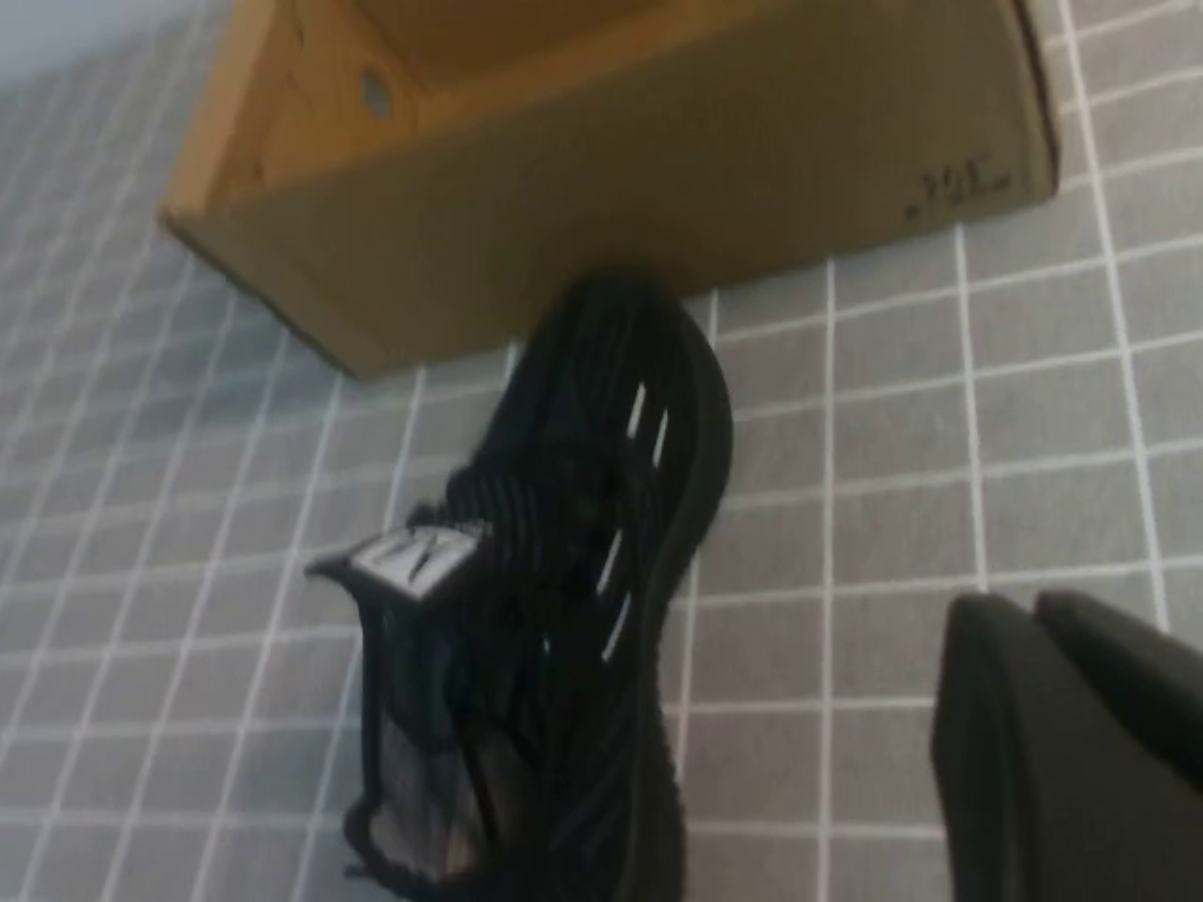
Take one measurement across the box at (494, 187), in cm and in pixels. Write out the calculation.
Actual size ~ 33.8 cm
Endpoints: (170, 187), (1053, 187)
Size in pixels = 1053 - 170 = 883 px
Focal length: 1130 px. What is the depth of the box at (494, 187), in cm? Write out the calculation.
Depth = focal length * actual size / size in pixels = 1130 * 33.8 / 883 = 43.3 cm
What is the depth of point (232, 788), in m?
0.45
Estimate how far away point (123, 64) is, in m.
0.88
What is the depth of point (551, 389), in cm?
45.1
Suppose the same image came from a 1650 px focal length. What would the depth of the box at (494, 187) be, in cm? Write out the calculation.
Depth = focal length * actual size / size in pixels = 1650 * 33.8 / 883 = 63.2 cm
